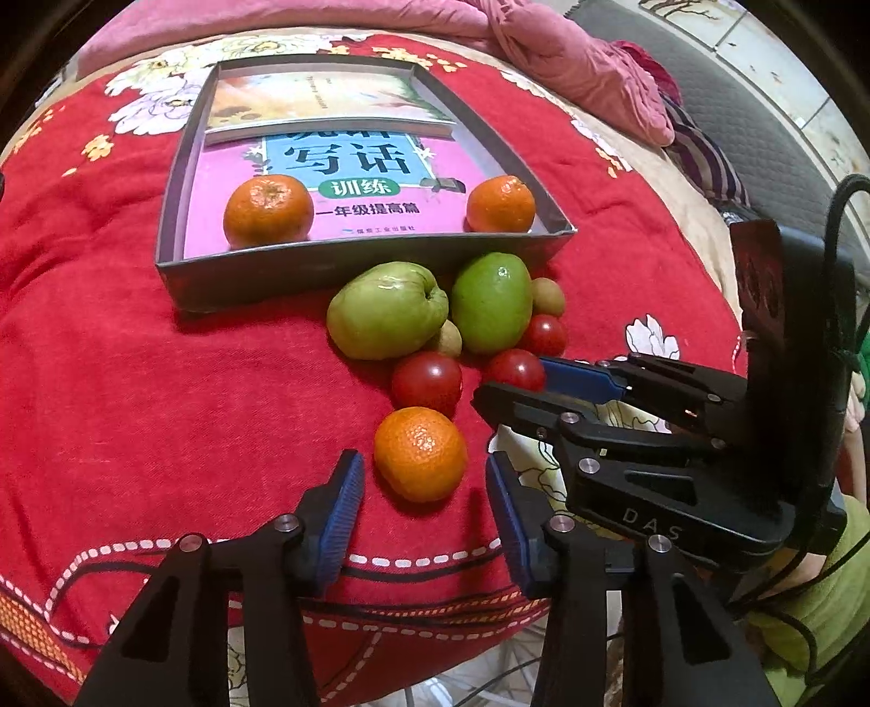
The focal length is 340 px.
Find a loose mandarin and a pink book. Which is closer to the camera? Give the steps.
Loose mandarin: at (420, 454), depth ~ 11.5 cm
Pink book: at (217, 180), depth ~ 14.9 cm
Depths: 11.5 < 14.9
Answer: loose mandarin
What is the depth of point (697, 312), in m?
0.28
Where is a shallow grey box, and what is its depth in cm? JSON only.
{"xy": [348, 271], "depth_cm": 14.2}
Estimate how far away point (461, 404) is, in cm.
15.5
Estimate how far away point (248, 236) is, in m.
0.12
